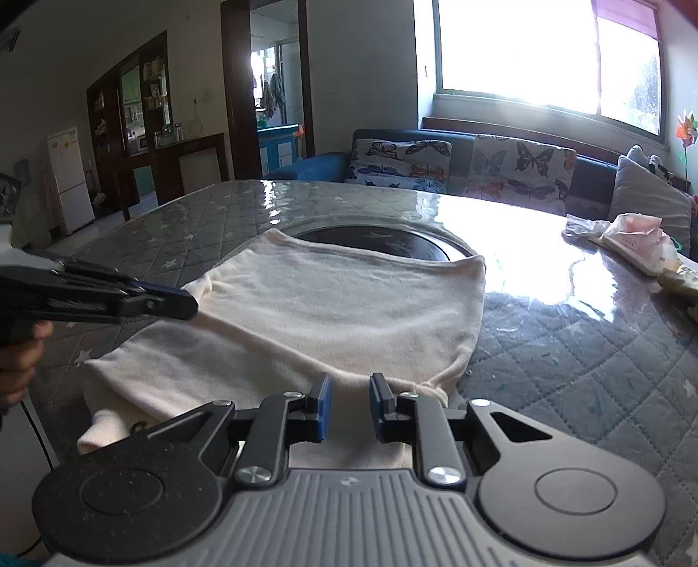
(1) Is pixel (486, 140) nearer the camera than pixel (308, 417), or is it the reverse?
Solution: Pixel (308, 417) is nearer the lens.
(2) Please estimate how far pixel (308, 417) lies from pixel (453, 108). [feet]
Solution: About 8.9 feet.
(3) Find the distance between pixel (214, 93) and the camera. [feet]
Solution: Looks like 7.4 feet.
(4) Give the depth of pixel (453, 108) relative to the camera. [feet]
Solution: 7.0 feet, roughly.
(5) What's the depth to pixel (111, 386), in feet?
Solution: That's 0.6 feet.
(6) Depth of pixel (501, 192) from the viewer, in feet?
Solution: Somewhere near 5.2 feet.
(7) Depth of pixel (282, 367) from the viewer, in feet?
Solution: Pixel (282, 367) sits about 0.7 feet away.
(8) What's the spatial distance between pixel (486, 140) and pixel (501, 192), in feet?
Solution: Looks like 1.0 feet.
